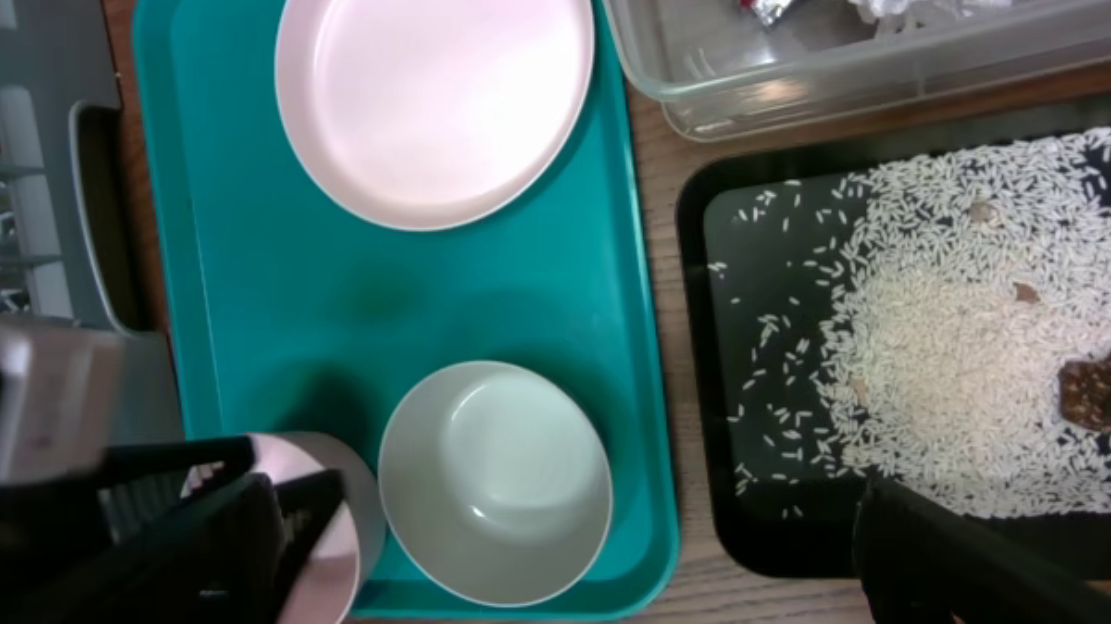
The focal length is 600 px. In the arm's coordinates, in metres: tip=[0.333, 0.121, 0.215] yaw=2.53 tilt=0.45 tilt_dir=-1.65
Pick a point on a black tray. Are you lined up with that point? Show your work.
Black tray: pixel (1102, 547)
Spot straight below the gripper: (671, 338)
Gap right in the picture ≈ 0.188 m
Gap up in the picture ≈ -0.085 m
Picture right, in the arm's axes = (cos(yaw), sin(yaw)) = (cos(2.53), sin(2.53)) = (-0.819, 0.574)
Picture up, in the arm's axes = (-sin(yaw), cos(yaw)) = (-0.574, -0.819)
Move = gap right × picture right + gap up × picture up = 0.188 × (-0.819, 0.574) + (-0.085) × (-0.574, -0.819) = (-0.105, 0.178) m
Target = tip + move = (0.333, 0.121) + (-0.105, 0.178) = (0.228, 0.299) m
Distance to move = √((-0.105)² + 0.178²) = 0.207 m
Lined up (within 0.02 m)? 0.207 ≥ 0.02, so no
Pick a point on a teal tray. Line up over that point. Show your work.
Teal tray: pixel (330, 306)
Spot straight below the gripper: (671, 338)
Gap right in the picture ≈ -0.204 m
Gap up in the picture ≈ 0.012 m
Picture right, in the arm's axes = (cos(yaw), sin(yaw)) = (cos(2.53), sin(2.53)) = (-0.819, 0.574)
Picture up, in the arm's axes = (-sin(yaw), cos(yaw)) = (-0.574, -0.819)
Move = gap right × picture right + gap up × picture up = -0.204 × (-0.819, 0.574) + 0.012 × (-0.574, -0.819) = (0.160, -0.127) m
Target = tip + move = (0.333, 0.121) + (0.160, -0.127) = (0.493, -0.006) m
Distance to move = √(0.160² + (-0.127)²) = 0.204 m
Lined up to begin with (within 0.02 m)? 0.204 ≥ 0.02, so no
